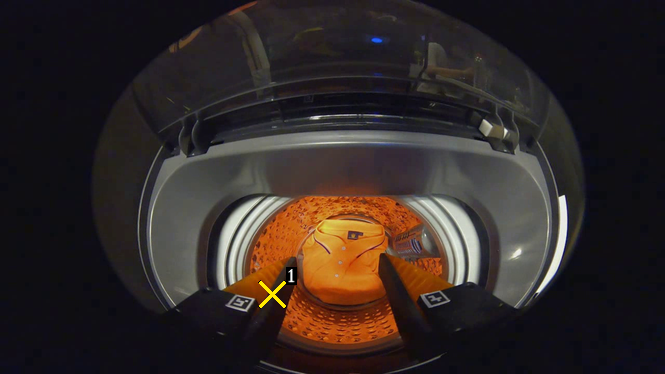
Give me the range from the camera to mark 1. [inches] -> ~3.2 in
